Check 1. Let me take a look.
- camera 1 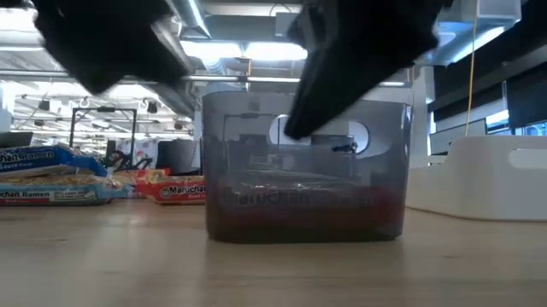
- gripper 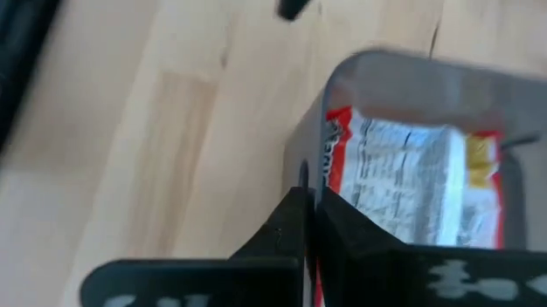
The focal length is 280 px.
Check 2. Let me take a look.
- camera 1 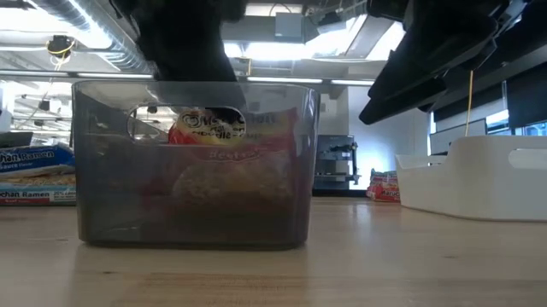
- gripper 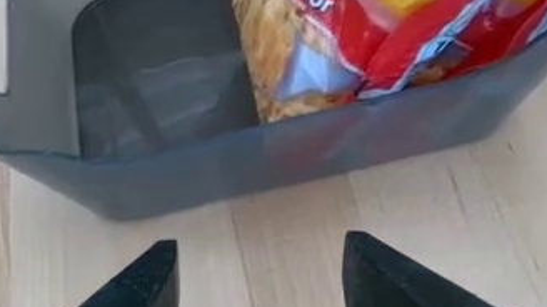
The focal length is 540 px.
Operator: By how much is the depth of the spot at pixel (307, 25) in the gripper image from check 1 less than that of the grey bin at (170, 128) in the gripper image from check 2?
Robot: 3.7 cm.
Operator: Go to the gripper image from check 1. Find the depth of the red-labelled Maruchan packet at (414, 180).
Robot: 14.6 cm.
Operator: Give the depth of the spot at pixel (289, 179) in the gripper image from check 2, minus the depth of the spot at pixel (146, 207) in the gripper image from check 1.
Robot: 5.1 cm.
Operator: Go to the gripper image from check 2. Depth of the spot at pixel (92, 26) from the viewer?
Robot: 26.0 cm.
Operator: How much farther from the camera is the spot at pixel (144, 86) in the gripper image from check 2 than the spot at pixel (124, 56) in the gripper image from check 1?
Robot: 7.5 cm.
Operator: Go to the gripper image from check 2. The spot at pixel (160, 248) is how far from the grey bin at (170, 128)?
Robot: 13.3 cm.
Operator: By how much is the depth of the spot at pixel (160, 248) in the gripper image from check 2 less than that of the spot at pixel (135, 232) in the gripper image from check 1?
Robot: 4.8 cm.
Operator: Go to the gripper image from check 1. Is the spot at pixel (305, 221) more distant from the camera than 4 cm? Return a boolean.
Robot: True
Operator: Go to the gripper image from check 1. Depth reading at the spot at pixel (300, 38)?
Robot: 18.9 cm.
